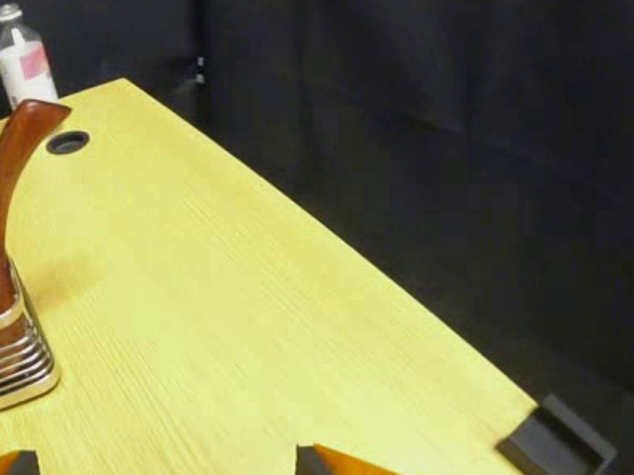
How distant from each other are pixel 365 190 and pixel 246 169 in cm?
40.6

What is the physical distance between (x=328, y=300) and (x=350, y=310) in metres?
0.020

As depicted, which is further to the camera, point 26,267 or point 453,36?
point 453,36

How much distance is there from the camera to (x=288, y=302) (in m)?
0.396

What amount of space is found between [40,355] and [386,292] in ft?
0.869

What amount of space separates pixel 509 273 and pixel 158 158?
0.569 m

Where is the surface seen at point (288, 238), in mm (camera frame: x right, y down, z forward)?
(-25, 1, 453)

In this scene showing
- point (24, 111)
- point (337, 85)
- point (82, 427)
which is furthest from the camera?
point (337, 85)

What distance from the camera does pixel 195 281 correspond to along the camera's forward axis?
40.3 centimetres

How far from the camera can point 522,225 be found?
2.420ft

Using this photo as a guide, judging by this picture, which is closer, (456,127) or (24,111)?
(24,111)

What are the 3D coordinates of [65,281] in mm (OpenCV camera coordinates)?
(-207, 43, 390)

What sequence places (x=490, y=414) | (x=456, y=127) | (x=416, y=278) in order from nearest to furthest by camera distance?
(x=490, y=414)
(x=456, y=127)
(x=416, y=278)

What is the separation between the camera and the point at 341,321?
38.5cm

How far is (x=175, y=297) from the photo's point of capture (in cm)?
38.9

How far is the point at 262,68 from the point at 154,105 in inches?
12.81

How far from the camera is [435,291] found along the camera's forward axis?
2.966 feet

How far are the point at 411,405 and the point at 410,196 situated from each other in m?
0.559

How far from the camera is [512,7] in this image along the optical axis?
0.586 metres

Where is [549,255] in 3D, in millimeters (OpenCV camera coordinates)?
(358, 30, 725)

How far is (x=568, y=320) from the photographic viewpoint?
2.441ft

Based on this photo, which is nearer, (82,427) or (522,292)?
(82,427)

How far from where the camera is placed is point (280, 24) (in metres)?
0.837
